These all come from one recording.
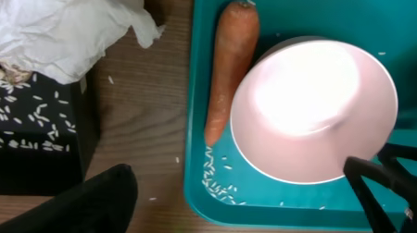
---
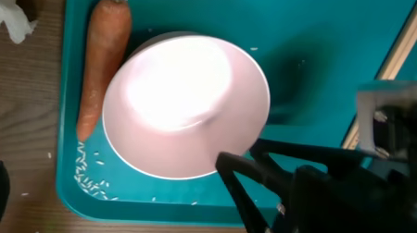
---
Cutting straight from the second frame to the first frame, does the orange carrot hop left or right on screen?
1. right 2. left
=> 1.
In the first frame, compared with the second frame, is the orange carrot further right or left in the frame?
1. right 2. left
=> 1.
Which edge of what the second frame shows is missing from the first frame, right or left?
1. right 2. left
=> 1.
